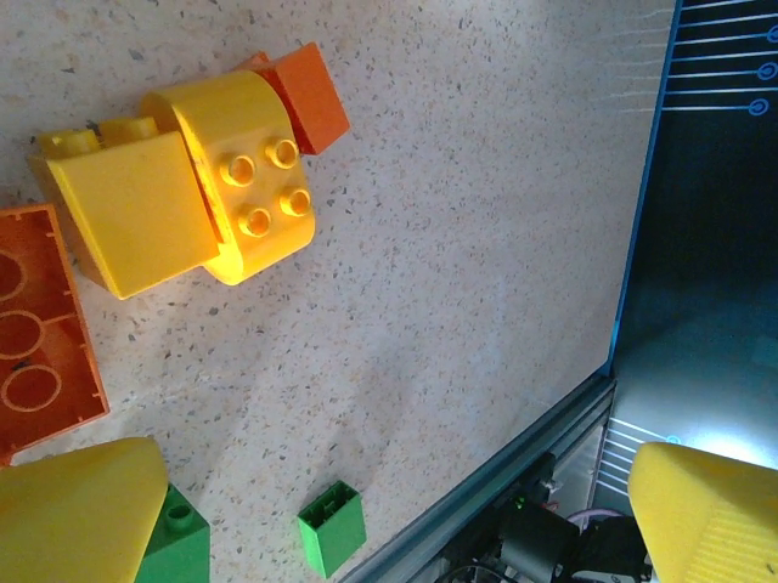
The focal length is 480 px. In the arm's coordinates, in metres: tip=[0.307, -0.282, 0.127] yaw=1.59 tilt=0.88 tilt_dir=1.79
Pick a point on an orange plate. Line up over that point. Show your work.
Orange plate: pixel (37, 328)
Where the gripper would land: (145, 323)
Gap right in the image: about -0.035 m
Gap up in the image: about 0.015 m
Image right, in the arm's axes = (cos(yaw), sin(yaw)) = (cos(1.59), sin(1.59)) = (-0.019, 1.000)
Image up, in the arm's axes = (-sin(yaw), cos(yaw)) = (-1.000, -0.019)
Move = gap right * image right + gap up * image up = -0.035 * (-0.019, 1.000) + 0.015 * (-1.000, -0.019) = (-0.014, -0.035) m
New position = tip + move = (0.307, -0.282) + (-0.014, -0.035) = (0.293, -0.317) m
Distance to move = sqrt((-0.014)^2 + (-0.035)^2) = 0.038 m
Lined up before the move (within 0.02 m)? 0.038 >= 0.02, so no
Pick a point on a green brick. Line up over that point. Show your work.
Green brick: pixel (331, 526)
Where the gripper would land: (145, 323)
Gap right in the image: about 0.066 m
Gap up in the image: about -0.129 m
Image right, in the arm's axes = (cos(yaw), sin(yaw)) = (cos(1.59), sin(1.59)) = (-0.019, 1.000)
Image up, in the arm's axes = (-sin(yaw), cos(yaw)) = (-1.000, -0.019)
Move = gap right * image right + gap up * image up = 0.066 * (-0.019, 1.000) + (-0.129) * (-1.000, -0.019) = (0.128, 0.068) m
New position = tip + move = (0.307, -0.282) + (0.128, 0.068) = (0.435, -0.214) m
Distance to move = sqrt(0.128^2 + 0.068^2) = 0.145 m
Lined up before the move (within 0.02 m)? 0.145 >= 0.02, so no
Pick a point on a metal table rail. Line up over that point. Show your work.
Metal table rail: pixel (512, 462)
Where the gripper would land: (145, 323)
Gap right in the image: about 0.299 m
Gap up in the image: about -0.233 m
Image right, in the arm's axes = (cos(yaw), sin(yaw)) = (cos(1.59), sin(1.59)) = (-0.019, 1.000)
Image up, in the arm's axes = (-sin(yaw), cos(yaw)) = (-1.000, -0.019)
Move = gap right * image right + gap up * image up = 0.299 * (-0.019, 1.000) + (-0.233) * (-1.000, -0.019) = (0.227, 0.303) m
New position = tip + move = (0.307, -0.282) + (0.227, 0.303) = (0.534, 0.021) m
Distance to move = sqrt(0.227^2 + 0.303^2) = 0.379 m
Lined up before the move (within 0.02 m)? 0.379 >= 0.02, so no
